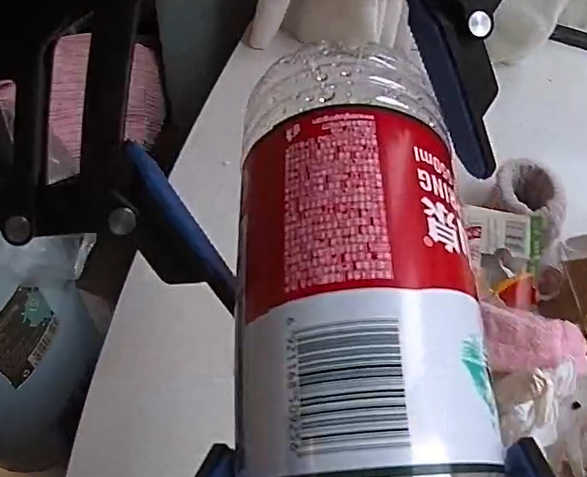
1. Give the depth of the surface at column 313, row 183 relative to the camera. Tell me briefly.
Estimated at 12.0 cm.
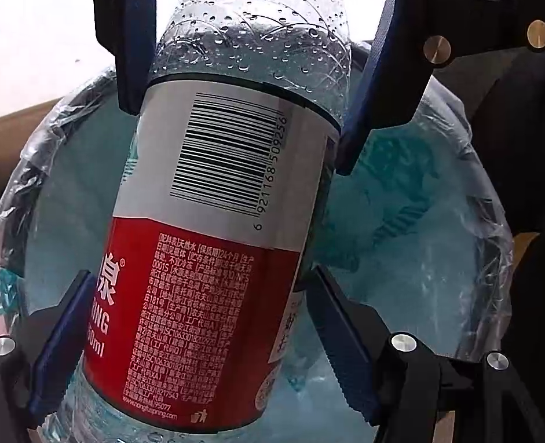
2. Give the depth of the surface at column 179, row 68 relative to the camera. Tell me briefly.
Estimated at 8.2 cm.
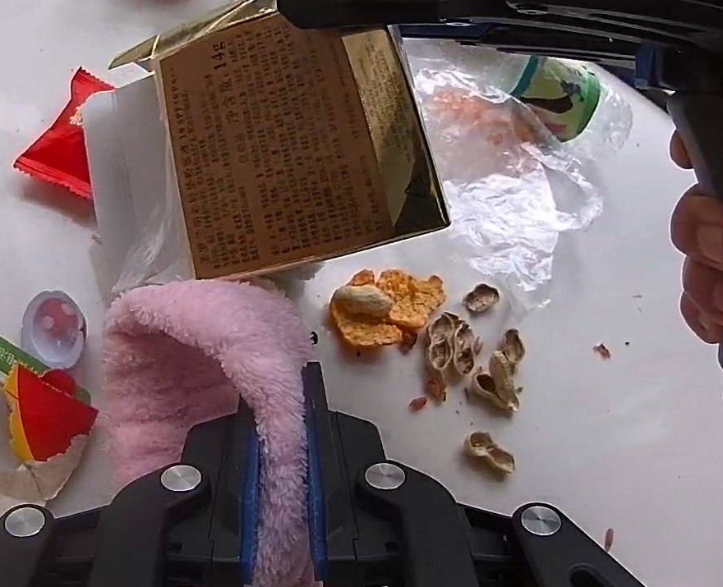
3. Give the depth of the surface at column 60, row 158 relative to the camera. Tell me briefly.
Estimated at 18.7 cm.
